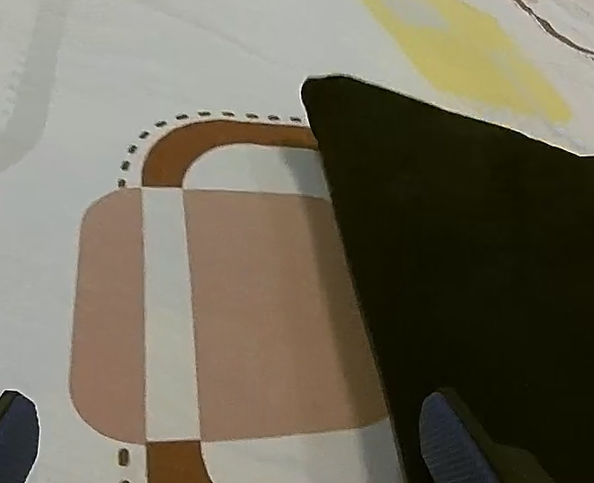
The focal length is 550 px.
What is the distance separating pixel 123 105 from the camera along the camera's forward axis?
0.28m

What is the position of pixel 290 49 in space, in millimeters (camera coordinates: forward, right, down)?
(364, -2, -132)

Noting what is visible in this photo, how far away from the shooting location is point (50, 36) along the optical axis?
11.95 inches

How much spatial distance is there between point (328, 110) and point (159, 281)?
131 mm

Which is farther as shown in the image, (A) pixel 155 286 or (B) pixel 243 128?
(B) pixel 243 128

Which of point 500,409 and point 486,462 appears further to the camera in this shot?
point 500,409

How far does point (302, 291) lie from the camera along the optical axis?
0.768 feet

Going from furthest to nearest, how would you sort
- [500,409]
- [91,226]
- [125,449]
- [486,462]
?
[91,226] → [500,409] → [125,449] → [486,462]

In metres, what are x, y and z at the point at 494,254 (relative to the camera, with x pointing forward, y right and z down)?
(0.241, 0.091, 0.006)

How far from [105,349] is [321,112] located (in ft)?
0.54

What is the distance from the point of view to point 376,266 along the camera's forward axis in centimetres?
23.1

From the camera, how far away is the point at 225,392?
0.635 ft

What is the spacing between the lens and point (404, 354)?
20.8cm

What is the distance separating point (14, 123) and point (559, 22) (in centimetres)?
66.5

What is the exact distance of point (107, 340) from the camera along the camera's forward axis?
0.629 ft

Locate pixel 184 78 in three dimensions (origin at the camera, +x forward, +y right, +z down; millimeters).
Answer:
(308, -64, -96)

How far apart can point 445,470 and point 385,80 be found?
1.032ft

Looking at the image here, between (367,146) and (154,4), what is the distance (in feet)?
0.67

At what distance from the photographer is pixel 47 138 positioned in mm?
248

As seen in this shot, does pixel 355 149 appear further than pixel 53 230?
Yes

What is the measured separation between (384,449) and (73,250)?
14.7 centimetres

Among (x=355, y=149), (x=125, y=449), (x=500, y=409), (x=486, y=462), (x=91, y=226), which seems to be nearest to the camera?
(x=486, y=462)

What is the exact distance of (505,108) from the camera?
40.7 cm
